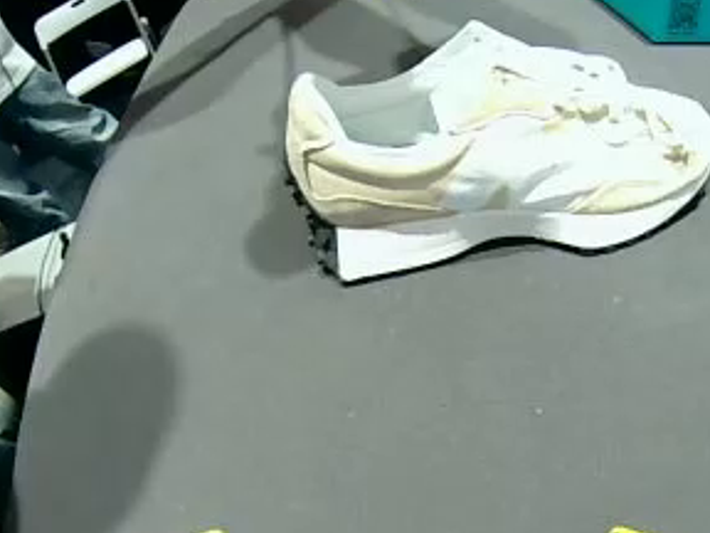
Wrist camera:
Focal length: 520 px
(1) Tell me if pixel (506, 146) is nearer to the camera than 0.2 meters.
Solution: No.
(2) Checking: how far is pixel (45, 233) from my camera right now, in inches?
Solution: 50.9 inches.
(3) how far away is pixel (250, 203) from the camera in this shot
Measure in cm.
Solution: 41.1 centimeters.
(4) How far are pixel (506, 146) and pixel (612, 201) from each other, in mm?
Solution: 78 millimeters.
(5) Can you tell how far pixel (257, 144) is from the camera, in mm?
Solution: 467 millimeters.
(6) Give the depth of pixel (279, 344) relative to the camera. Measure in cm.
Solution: 31.2 centimeters.
